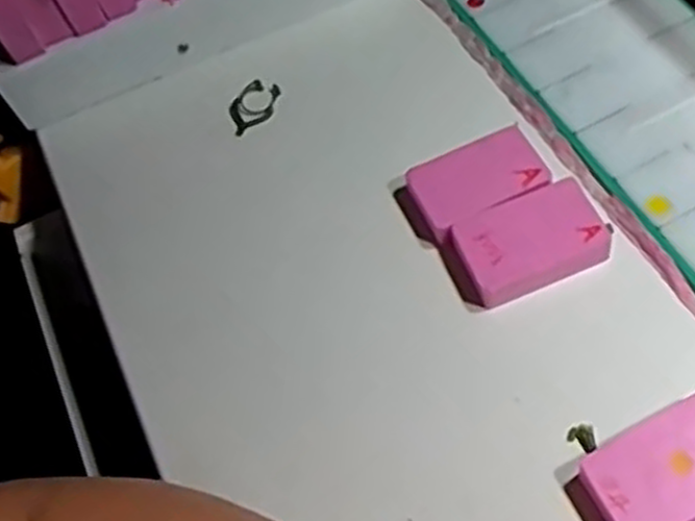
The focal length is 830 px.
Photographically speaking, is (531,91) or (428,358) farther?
(428,358)

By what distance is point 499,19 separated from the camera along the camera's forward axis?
509 mm

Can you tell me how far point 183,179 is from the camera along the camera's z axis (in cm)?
58.9

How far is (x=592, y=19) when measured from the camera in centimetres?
48.9

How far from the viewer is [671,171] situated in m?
0.420

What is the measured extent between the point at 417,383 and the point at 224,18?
1.035ft

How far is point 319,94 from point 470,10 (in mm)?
120

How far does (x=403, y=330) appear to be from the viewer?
2.164 feet

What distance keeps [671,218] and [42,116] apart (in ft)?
1.208

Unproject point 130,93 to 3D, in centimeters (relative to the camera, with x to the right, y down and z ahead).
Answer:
(-13.0, -10.3, 53.2)

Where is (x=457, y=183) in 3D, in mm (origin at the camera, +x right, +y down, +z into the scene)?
(58, -40, 428)

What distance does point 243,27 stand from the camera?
533 mm

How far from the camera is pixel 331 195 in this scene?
608mm

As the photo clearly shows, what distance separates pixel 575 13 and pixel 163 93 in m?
0.262

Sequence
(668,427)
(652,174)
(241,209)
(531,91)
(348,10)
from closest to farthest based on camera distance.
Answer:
(668,427) < (652,174) < (531,91) < (348,10) < (241,209)

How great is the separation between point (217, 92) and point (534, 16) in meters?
0.209

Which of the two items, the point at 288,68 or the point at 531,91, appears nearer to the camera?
the point at 531,91

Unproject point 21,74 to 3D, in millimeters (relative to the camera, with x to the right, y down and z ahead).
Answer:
(-180, -105, 498)

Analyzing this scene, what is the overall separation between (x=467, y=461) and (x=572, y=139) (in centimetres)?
30.8

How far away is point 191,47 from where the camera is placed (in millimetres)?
528

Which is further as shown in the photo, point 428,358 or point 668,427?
point 428,358

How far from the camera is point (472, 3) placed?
51.7 centimetres

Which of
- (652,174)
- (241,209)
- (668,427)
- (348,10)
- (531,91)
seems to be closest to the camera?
(668,427)
